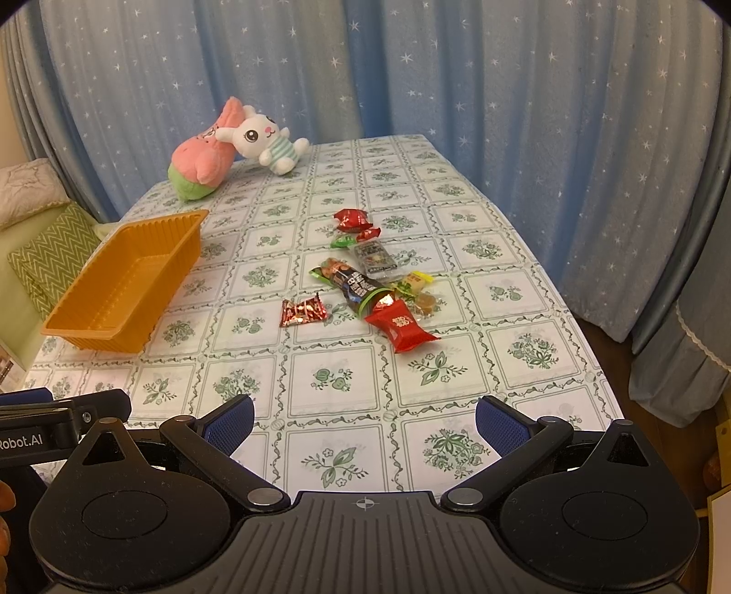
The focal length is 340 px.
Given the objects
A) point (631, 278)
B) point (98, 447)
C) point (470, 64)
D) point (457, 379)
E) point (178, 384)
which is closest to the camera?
point (98, 447)

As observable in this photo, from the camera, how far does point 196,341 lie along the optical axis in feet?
1.246

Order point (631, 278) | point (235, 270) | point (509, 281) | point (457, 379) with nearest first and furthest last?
point (457, 379)
point (509, 281)
point (235, 270)
point (631, 278)

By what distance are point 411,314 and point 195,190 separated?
562mm

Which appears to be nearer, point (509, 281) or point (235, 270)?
point (509, 281)

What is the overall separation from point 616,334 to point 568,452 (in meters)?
1.458

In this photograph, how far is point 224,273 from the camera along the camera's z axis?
1.535 ft

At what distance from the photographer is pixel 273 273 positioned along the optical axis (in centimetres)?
45.2

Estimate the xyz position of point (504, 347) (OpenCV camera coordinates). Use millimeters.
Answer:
(142, 32, 325)

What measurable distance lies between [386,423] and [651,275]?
119.9cm

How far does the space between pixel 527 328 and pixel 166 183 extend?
0.978 meters

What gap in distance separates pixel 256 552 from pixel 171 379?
365 millimetres

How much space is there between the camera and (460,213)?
51.2 centimetres

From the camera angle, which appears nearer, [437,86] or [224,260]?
[224,260]

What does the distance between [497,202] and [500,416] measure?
100.3 cm

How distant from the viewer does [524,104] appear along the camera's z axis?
2.354ft

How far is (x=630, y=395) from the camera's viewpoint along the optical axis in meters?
1.005

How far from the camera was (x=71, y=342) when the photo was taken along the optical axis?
365mm

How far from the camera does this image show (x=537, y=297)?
1.204ft

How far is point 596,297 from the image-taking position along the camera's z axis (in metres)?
1.143

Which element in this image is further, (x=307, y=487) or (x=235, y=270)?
(x=235, y=270)

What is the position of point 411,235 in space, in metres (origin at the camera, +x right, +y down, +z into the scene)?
(0.068, -0.117, 0.482)

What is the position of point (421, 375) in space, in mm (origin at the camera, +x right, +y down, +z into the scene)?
(54, 56, 317)
